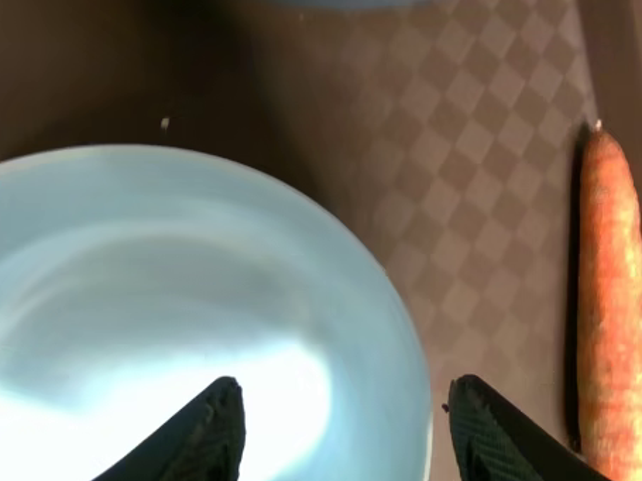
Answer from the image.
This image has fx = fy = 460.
Please report the distance between the lens and the white-blue bowl at pixel (x=116, y=272). Answer in centimetres. 12.0
How far does the arm still need to advance before the fingertips are even with the orange carrot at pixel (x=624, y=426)? Answer in centimetres. 3.6
From the wrist cam's point of view, where is the orange carrot relative to the gripper's aim, horizontally and vertically? Answer in centimetres. Count left and down as positive. (-9.3, 4.9)
